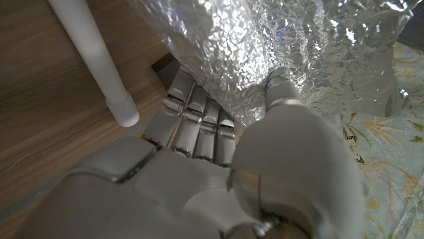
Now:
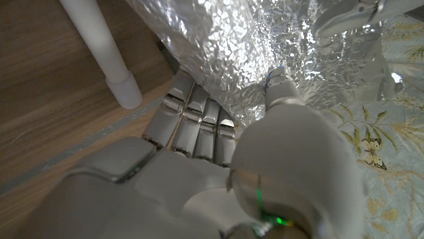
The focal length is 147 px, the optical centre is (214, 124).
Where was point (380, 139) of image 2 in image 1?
[355, 136]
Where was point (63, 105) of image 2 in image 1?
[63, 128]
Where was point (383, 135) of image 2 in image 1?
[357, 132]
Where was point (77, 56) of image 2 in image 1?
[79, 82]
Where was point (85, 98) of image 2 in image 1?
[84, 120]
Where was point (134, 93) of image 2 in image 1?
[132, 111]
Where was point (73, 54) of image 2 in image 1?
[76, 80]
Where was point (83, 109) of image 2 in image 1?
[81, 131]
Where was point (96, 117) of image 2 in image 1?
[94, 138]
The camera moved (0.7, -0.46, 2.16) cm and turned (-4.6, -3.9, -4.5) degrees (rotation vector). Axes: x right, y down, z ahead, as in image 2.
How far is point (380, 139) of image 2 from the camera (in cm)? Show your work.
Same point in image 1: (355, 136)
Lens distortion: small
With the camera's turn undone = (355, 136) rotated by (4.6, 3.9, 4.5) degrees = (373, 137)
Disparity in x = 373 - 380 = -7 px, too small to triangulate
Estimated depth ≈ 41.6 cm
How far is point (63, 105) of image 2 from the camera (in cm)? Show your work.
Same point in image 1: (63, 128)
Lens distortion: small
With the camera's turn undone = (63, 128) rotated by (4.6, 3.9, 4.5) degrees = (82, 106)
Disparity in x = 82 - 63 = 19 px
Pixels from centre = 82 - 214 = -132 px
Depth = (focal length * move right - pixels from centre * move ahead) / disparity = (147 * 0.7 - (-132) * 2.16) / 19 = (102.9 - (-285.12)) / 19 = 388.02 / 19 = 20.4 cm
